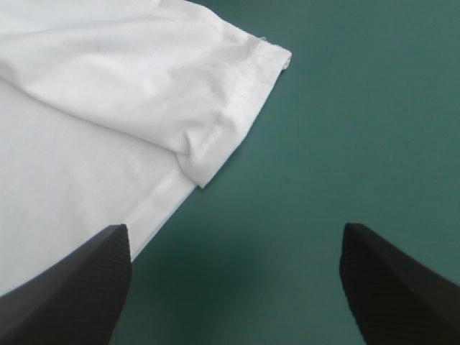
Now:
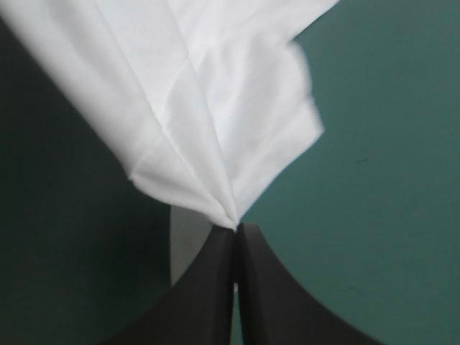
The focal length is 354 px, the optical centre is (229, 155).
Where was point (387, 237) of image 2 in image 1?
out of view
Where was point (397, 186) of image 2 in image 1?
out of view
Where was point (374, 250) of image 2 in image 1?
out of view
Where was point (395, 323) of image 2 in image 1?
out of view
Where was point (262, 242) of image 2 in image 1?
on the gripper
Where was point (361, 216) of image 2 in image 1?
out of view
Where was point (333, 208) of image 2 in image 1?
out of view
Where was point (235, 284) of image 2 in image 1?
on the gripper
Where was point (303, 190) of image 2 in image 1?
out of view
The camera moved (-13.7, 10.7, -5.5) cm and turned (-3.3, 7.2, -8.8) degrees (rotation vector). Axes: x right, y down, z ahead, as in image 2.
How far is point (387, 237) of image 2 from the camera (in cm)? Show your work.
Match in image 1: out of view, so can't triangulate
Depth by eye ≈ 28.6 cm
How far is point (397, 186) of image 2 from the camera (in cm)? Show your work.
Match in image 1: out of view, so can't triangulate
Depth by eye ≈ 29.1 cm
